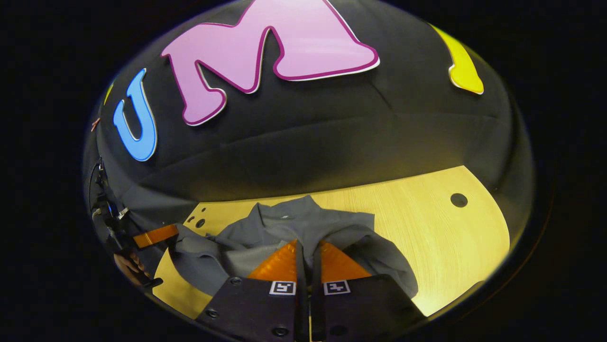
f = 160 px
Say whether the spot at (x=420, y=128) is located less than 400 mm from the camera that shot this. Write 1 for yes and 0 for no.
1
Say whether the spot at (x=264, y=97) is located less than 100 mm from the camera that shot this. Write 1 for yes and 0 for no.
0
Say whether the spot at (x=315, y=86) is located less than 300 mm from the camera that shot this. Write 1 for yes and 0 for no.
1
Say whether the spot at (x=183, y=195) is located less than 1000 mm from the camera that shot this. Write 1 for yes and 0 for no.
1
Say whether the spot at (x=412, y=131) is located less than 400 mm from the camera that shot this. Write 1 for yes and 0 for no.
1
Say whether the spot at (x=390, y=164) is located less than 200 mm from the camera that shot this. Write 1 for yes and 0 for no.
0
